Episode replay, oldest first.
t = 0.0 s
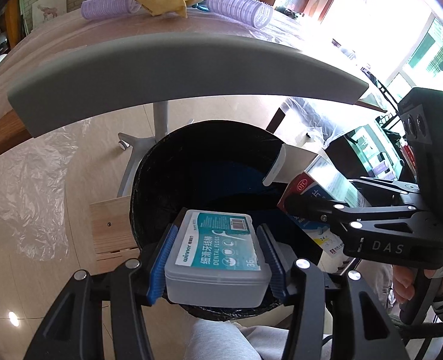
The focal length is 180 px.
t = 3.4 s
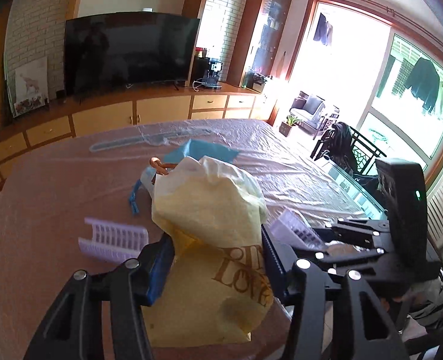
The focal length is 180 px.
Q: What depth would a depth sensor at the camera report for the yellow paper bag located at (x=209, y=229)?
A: 3.4 inches.
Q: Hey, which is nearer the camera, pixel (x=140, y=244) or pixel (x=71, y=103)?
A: Pixel (x=140, y=244).
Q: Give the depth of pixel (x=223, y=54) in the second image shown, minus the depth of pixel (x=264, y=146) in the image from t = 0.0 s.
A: 62.3 inches.
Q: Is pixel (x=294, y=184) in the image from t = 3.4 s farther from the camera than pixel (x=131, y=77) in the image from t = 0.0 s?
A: Yes.
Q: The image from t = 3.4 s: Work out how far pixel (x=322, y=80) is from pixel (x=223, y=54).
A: 64.5 inches.
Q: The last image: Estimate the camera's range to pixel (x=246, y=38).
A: 65.4 inches.
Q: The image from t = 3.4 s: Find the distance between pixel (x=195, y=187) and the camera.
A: 3.5 inches.
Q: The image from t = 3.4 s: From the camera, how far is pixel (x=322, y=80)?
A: 90.3 inches.
